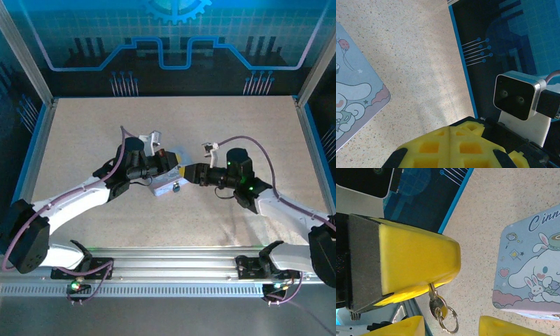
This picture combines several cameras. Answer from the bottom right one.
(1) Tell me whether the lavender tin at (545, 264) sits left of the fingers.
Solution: no
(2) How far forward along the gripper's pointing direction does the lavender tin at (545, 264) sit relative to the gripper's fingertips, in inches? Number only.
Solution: 3.9
